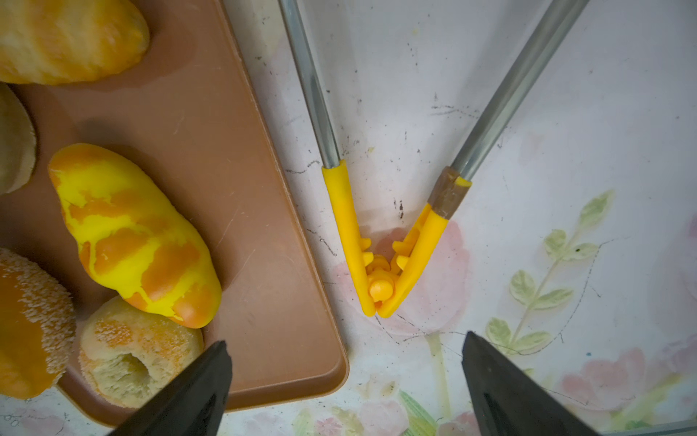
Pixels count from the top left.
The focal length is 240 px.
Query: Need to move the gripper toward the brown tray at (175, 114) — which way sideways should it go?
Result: left
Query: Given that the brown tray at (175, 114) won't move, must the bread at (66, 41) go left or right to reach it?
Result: right
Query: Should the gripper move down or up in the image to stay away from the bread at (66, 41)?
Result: down
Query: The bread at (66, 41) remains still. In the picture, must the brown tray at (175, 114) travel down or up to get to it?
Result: up
